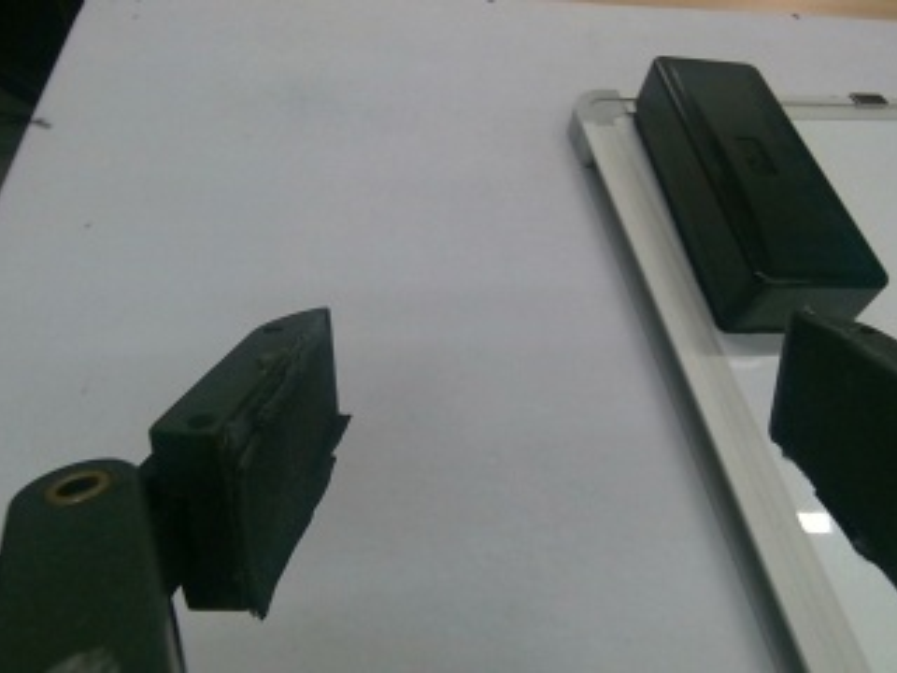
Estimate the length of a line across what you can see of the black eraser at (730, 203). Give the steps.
Physical size: about 5.9 cm
Endpoints: (679, 235), (810, 154)
Size in the image = sqrt((810 - 679)^2 + (235 - 154)^2) = 154 px
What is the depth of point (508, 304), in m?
0.21
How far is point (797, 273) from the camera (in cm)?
19.1
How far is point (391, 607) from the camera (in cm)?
15.1
